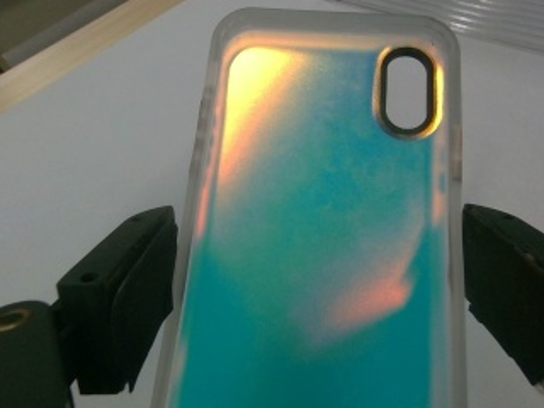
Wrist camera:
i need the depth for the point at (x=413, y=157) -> 0.089 m.
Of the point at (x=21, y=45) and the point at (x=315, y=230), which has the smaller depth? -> The point at (x=315, y=230).
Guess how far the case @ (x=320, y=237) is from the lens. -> 0.087 m.
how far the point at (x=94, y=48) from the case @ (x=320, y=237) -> 0.371 m.
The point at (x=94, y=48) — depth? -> 0.365 m.
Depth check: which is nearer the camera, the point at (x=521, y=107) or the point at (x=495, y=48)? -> The point at (x=521, y=107).
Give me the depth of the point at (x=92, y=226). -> 0.212 m.
